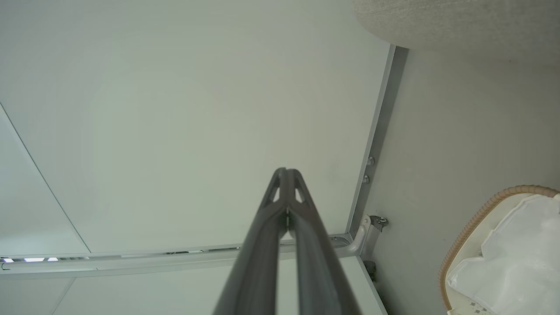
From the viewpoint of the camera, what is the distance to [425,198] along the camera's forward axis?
0.675 meters

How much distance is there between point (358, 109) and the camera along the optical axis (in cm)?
77.1

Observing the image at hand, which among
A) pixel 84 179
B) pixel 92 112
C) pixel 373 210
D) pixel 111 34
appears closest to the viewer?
pixel 111 34

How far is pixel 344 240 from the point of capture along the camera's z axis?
1.131m

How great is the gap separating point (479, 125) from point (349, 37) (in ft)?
1.394

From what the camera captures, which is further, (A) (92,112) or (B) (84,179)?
(B) (84,179)

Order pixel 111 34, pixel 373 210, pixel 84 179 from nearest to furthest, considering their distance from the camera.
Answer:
pixel 111 34 → pixel 84 179 → pixel 373 210

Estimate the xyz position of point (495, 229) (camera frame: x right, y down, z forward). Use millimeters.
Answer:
(368, 98, 352)

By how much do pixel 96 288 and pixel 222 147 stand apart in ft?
2.382

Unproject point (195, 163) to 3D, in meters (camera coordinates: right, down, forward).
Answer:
(-0.313, -0.035, 0.789)

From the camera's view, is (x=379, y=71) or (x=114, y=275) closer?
(x=379, y=71)

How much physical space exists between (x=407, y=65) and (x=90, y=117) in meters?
1.043

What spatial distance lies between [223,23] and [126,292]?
98.0cm

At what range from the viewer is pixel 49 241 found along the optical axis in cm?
83.7

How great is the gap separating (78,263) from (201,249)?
0.486 m

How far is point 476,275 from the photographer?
0.395 m

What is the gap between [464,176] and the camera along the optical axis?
534 millimetres

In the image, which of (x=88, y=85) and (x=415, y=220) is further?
(x=415, y=220)

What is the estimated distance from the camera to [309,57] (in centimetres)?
66.1

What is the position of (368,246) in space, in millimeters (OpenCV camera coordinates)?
(433, 362, 1057)

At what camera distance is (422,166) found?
26.86 inches

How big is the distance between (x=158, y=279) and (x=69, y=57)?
31.26 inches

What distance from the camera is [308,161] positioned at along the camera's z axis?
2.849 ft
